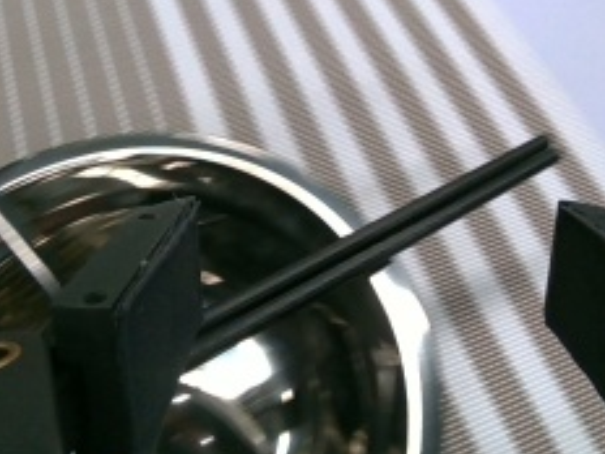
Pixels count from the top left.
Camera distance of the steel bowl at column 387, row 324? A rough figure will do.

13cm

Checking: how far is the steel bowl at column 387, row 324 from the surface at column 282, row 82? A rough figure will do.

13cm

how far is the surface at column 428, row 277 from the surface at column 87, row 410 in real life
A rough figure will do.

14cm

